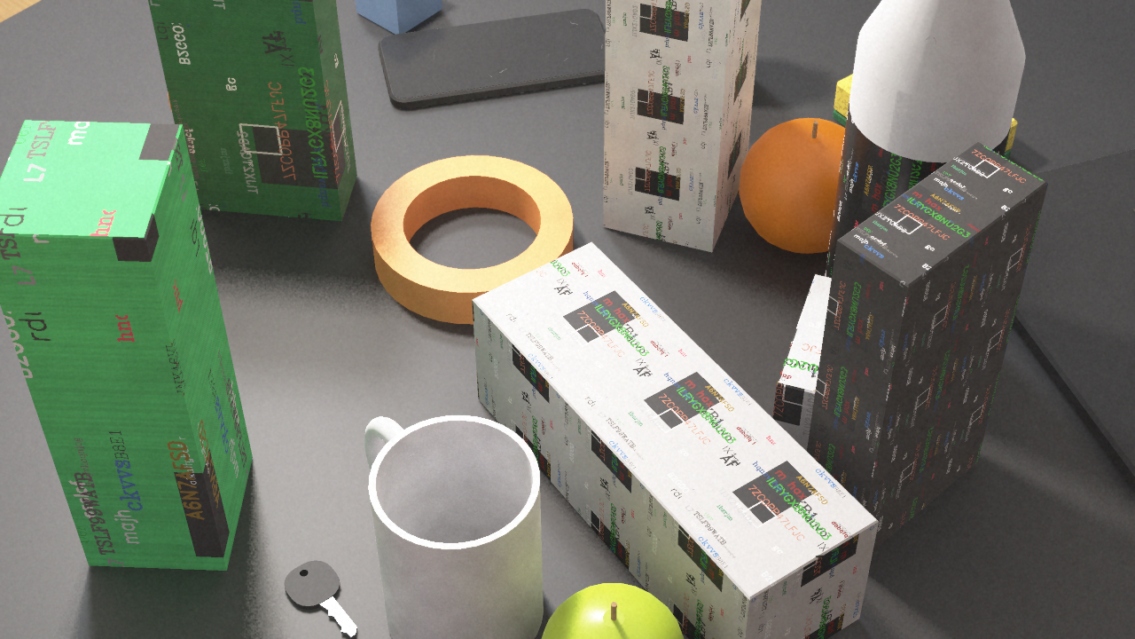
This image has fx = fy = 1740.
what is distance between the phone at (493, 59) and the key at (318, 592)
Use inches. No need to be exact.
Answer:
Approx. 16 in.
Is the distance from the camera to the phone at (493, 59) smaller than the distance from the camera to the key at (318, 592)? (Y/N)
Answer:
N.
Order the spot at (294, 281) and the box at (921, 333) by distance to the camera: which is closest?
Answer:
The box at (921, 333).
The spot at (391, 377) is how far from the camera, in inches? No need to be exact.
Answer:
Approx. 36 in.
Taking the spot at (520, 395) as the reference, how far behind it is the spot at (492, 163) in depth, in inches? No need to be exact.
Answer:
Approx. 6 in.
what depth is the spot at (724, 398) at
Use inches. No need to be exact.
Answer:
Approx. 31 in.
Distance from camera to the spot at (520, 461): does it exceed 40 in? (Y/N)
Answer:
N.
